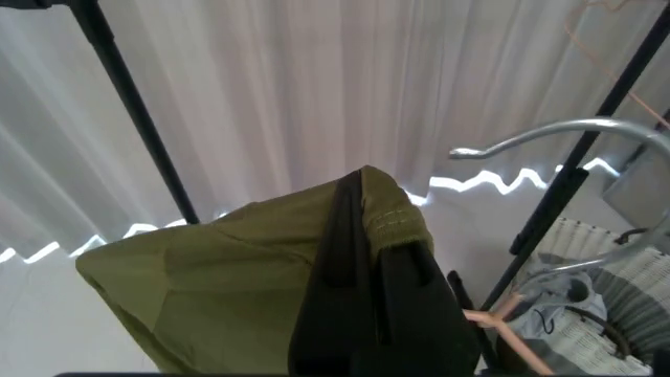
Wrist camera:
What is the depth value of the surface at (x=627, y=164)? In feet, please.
5.0

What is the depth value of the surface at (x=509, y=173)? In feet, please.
5.4

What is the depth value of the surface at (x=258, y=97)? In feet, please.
3.8

